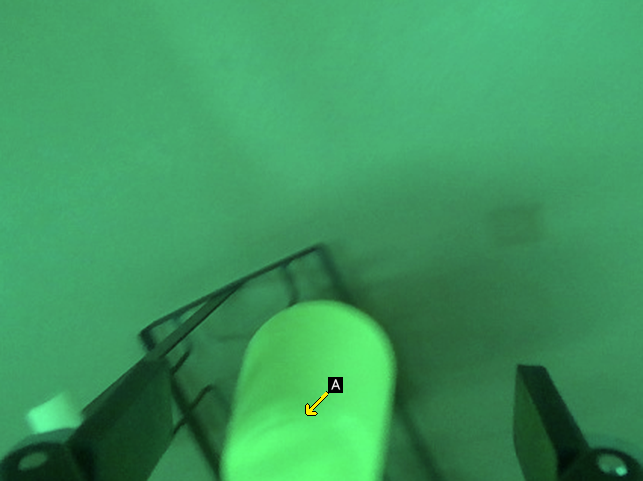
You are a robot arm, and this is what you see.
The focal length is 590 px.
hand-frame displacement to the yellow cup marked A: 17 millimetres left, 34 millimetres down, 41 millimetres forward
